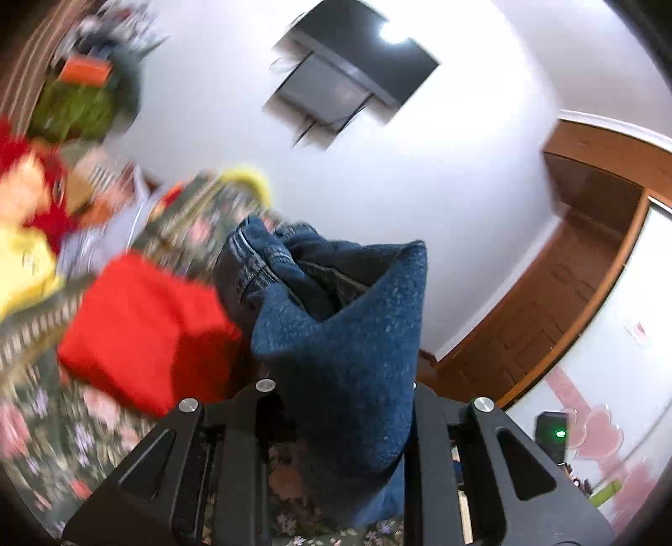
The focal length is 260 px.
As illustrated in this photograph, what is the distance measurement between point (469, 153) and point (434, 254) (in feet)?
2.441

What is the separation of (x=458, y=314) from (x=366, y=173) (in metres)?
1.490

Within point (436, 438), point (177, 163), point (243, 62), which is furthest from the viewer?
point (177, 163)

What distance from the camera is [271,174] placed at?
1287 mm

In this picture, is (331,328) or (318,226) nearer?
(331,328)

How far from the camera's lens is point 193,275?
42.1cm

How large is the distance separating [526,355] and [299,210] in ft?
6.470

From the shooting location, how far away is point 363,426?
2.17 inches

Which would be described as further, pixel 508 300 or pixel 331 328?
pixel 508 300

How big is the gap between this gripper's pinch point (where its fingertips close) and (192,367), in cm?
23.0

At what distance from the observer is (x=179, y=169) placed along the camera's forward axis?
3.792 ft

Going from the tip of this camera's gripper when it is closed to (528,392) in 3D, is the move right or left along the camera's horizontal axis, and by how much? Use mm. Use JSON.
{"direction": "right", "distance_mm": 972}

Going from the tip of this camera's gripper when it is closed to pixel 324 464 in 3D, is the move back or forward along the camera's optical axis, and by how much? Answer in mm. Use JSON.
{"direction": "back", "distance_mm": 70}

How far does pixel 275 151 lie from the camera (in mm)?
1230

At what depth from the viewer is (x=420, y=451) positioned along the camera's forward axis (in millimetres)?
49

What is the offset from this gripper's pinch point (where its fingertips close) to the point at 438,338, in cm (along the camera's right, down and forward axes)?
(94.9, 58.3, 207.9)

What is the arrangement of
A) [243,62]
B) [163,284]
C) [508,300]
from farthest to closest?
[508,300] → [243,62] → [163,284]

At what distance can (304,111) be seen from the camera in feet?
3.586

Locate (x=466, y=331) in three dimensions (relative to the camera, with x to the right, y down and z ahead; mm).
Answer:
(1226, 563, 2164)

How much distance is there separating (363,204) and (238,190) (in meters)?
0.962

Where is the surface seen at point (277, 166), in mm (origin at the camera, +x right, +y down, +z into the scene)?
(-312, -563, 1272)

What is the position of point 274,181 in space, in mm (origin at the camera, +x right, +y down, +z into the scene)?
(-335, -489, 1310)

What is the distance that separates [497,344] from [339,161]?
188.4 cm

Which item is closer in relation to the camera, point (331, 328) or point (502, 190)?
point (331, 328)

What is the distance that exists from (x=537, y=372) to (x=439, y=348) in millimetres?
1408

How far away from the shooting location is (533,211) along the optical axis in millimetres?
1684

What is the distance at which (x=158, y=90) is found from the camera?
0.886 m
